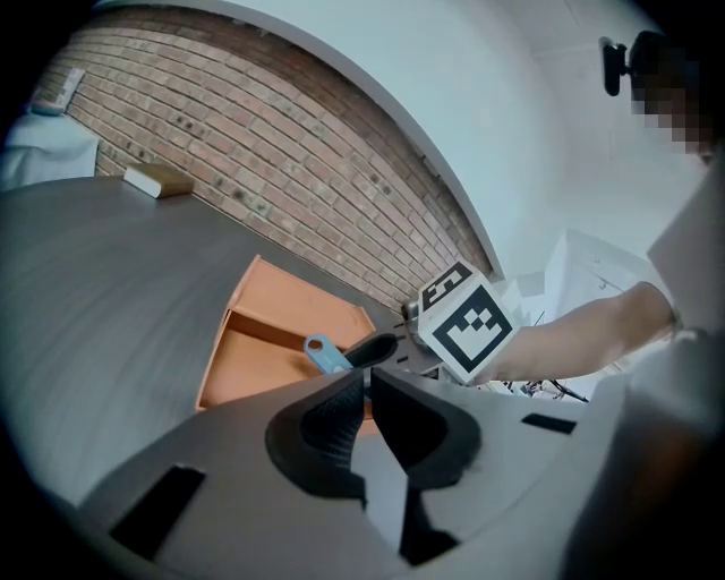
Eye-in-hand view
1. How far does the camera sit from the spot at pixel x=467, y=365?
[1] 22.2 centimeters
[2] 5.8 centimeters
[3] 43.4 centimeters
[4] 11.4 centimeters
[4]
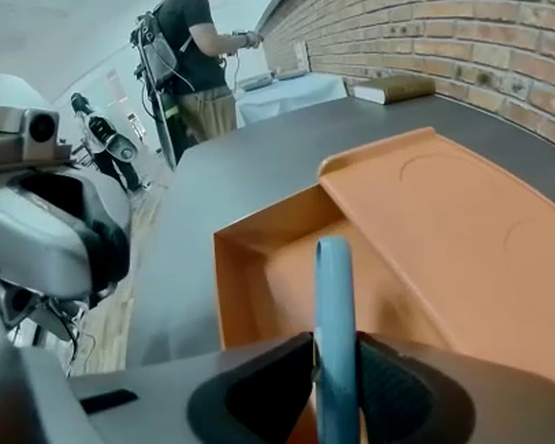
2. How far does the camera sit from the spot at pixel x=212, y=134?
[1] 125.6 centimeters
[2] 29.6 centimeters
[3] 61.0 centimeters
[1]
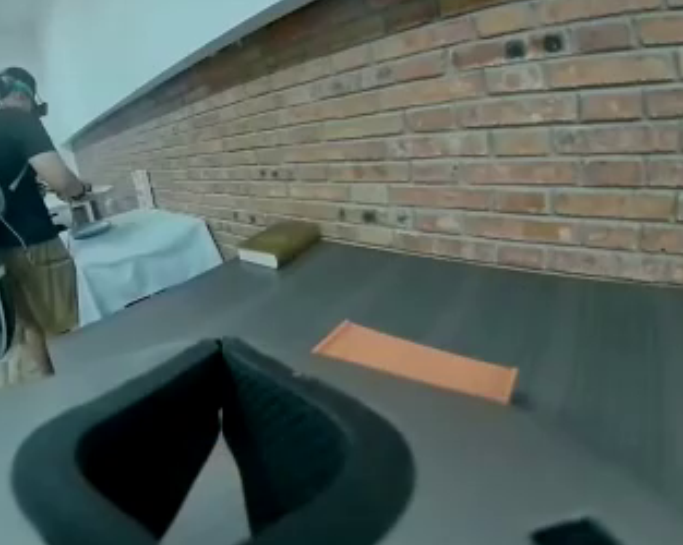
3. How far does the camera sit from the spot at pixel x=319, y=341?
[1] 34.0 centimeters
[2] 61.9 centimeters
[2]
